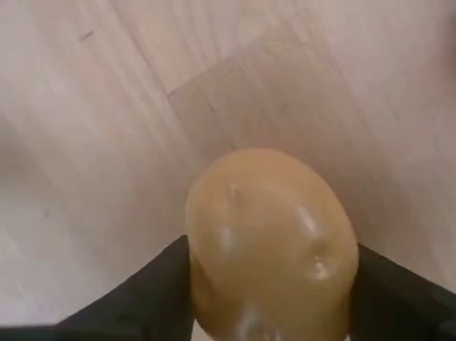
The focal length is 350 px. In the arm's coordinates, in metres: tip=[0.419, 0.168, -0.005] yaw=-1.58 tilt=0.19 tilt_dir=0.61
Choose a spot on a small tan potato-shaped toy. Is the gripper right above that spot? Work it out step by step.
Small tan potato-shaped toy: at (271, 259)
Where the gripper would land: (273, 251)
Error right in the image ≈ 0.000 m
Error up in the image ≈ 0.010 m (measured parallel to the ground, though from here the point appears below the landing spot)
Image right, in the arm's axes = (cos(yaw), sin(yaw)) = (cos(-1.58), sin(-1.58)) = (-0.009, -1.000)
Image up, in the arm's axes = (-sin(yaw), cos(yaw)) = (1.000, -0.009)
Move = error right × image right + error up × image up = 0.000 × (-0.009, -1.000) + 0.010 × (1.000, -0.009) = (0.010, 0.000) m
Target = tip + move = (0.419, 0.168) + (0.010, 0.000) = (0.429, 0.168) m
Length of the move = √(0.010² + 0.000²) = 0.010 m
Lined up (within 0.02 m)? 0.010 < 0.02, so yes
